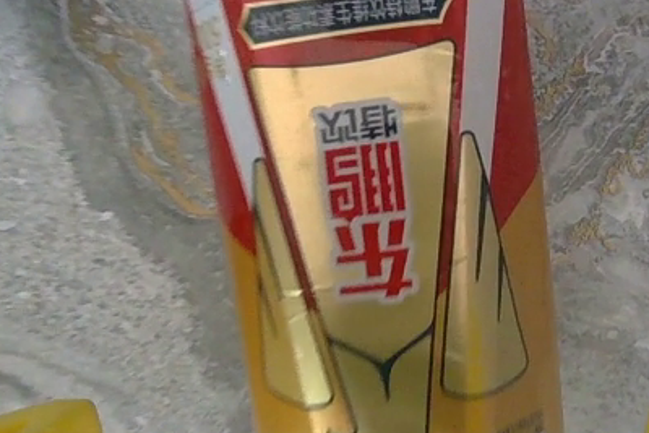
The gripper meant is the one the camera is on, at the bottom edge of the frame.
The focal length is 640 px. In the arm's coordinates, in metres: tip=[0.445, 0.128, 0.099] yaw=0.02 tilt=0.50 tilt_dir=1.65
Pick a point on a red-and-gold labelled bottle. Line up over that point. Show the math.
Red-and-gold labelled bottle: pixel (365, 201)
Going straight down, the gripper lands at: (376, 396)
Offset right in the picture ≈ 0.000 m
Offset up in the picture ≈ 0.033 m
Picture right, in the arm's axes = (cos(yaw), sin(yaw)) = (cos(0.02), sin(0.02)) = (1.000, 0.020)
Picture up, in the arm's axes = (-sin(yaw), cos(yaw)) = (-0.020, 1.000)
Move = offset right × picture right + offset up × picture up = 0.000 × (1.000, 0.020) + 0.033 × (-0.020, 1.000) = (-0.001, 0.033) m
New position = tip + move = (0.445, 0.128) + (-0.001, 0.033) = (0.444, 0.161) m
Length of the move = √((-0.001)² + 0.033²) = 0.033 m
Lined up already (within 0.02 m)? 0.033 ≥ 0.02, so no
